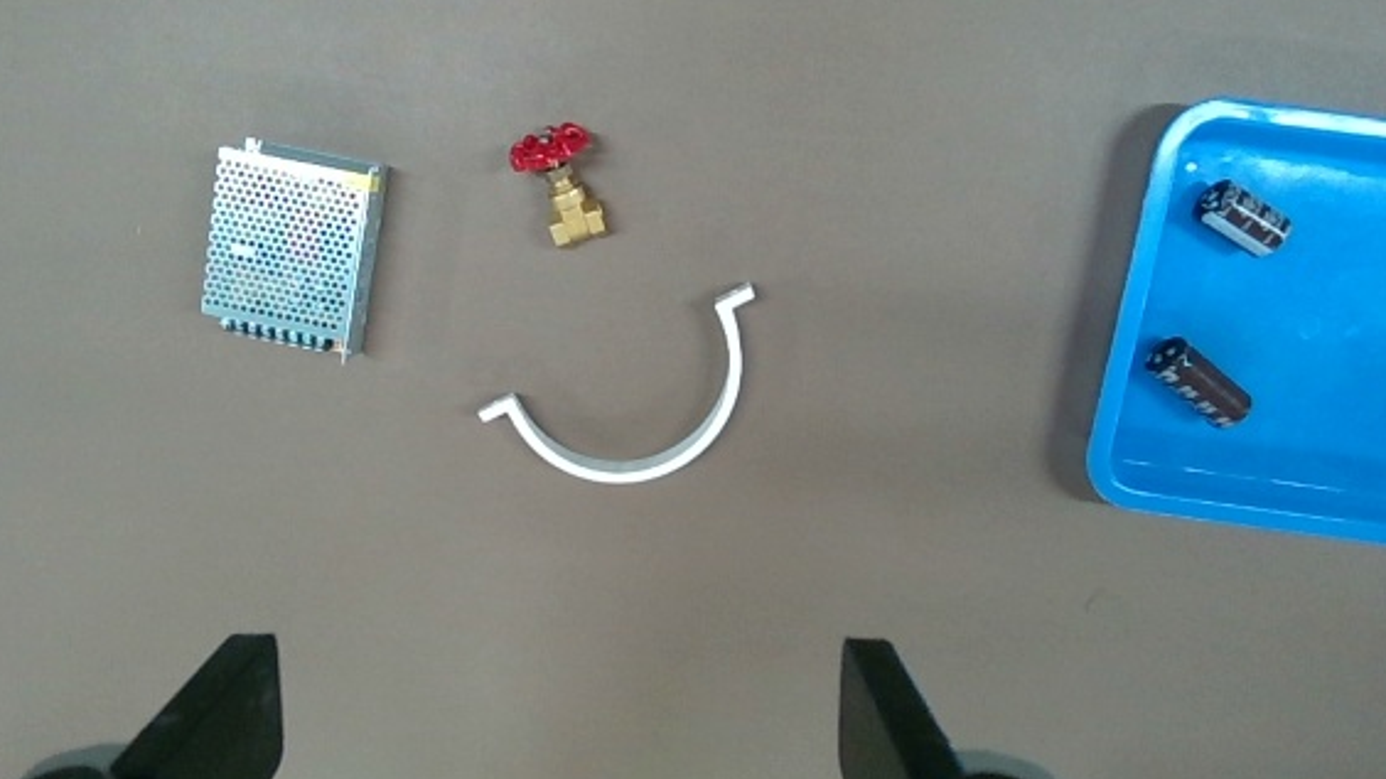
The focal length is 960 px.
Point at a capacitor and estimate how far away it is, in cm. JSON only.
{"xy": [1178, 362], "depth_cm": 60.0}
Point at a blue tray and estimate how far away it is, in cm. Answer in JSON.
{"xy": [1296, 320], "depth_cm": 61.9}
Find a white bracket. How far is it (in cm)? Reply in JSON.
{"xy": [669, 460], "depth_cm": 64.0}
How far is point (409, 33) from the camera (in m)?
0.617
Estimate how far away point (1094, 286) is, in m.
0.623
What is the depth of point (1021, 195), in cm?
61.5
